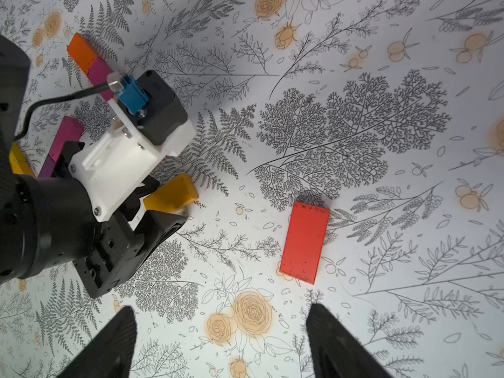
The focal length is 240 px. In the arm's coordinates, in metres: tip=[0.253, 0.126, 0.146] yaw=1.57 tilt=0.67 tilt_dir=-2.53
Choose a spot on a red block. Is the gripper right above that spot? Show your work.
Red block: at (306, 232)
Where the gripper would land: (279, 255)
Gap right in the picture ≈ 0.023 m
Gap up in the picture ≈ 0.020 m
Picture right, in the arm's axes = (cos(yaw), sin(yaw)) = (cos(1.57), sin(1.57)) = (0.001, 1.000)
Picture up, in the arm's axes = (-sin(yaw), cos(yaw)) = (-1.000, 0.001)
Move = gap right × picture right + gap up × picture up = 0.023 × (0.001, 1.000) + 0.020 × (-1.000, 0.001) = (-0.020, 0.023) m
Target = tip + move = (0.253, 0.126) + (-0.020, 0.023) = (0.233, 0.149) m
Distance to move = √((-0.020)² + 0.023²) = 0.030 m
Lined up (within 0.02 m)? 0.030 ≥ 0.02, so no
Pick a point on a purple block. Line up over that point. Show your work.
Purple block: at (101, 69)
Where the gripper would land: (279, 255)
Gap right in the picture ≈ -0.224 m
Gap up in the picture ≈ 0.203 m
Picture right, in the arm's axes = (cos(yaw), sin(yaw)) = (cos(1.57), sin(1.57)) = (0.001, 1.000)
Picture up, in the arm's axes = (-sin(yaw), cos(yaw)) = (-1.000, 0.001)
Move = gap right × picture right + gap up × picture up = -0.224 × (0.001, 1.000) + 0.203 × (-1.000, 0.001) = (-0.203, -0.224) m
Target = tip + move = (0.253, 0.126) + (-0.203, -0.224) = (0.050, -0.098) m
Distance to move = √((-0.203)² + (-0.224)²) = 0.302 m
Lined up to begin with (within 0.02 m)? 0.302 ≥ 0.02, so no
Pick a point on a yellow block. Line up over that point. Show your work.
Yellow block: at (175, 193)
Where the gripper would land: (279, 255)
Gap right in the picture ≈ -0.108 m
Gap up in the picture ≈ 0.052 m
Picture right, in the arm's axes = (cos(yaw), sin(yaw)) = (cos(1.57), sin(1.57)) = (0.001, 1.000)
Picture up, in the arm's axes = (-sin(yaw), cos(yaw)) = (-1.000, 0.001)
Move = gap right × picture right + gap up × picture up = -0.108 × (0.001, 1.000) + 0.052 × (-1.000, 0.001) = (-0.052, -0.108) m
Target = tip + move = (0.253, 0.126) + (-0.052, -0.108) = (0.201, 0.018) m
Distance to move = √((-0.052)² + (-0.108)²) = 0.120 m
Lined up to begin with (within 0.02 m)? 0.120 ≥ 0.02, so no
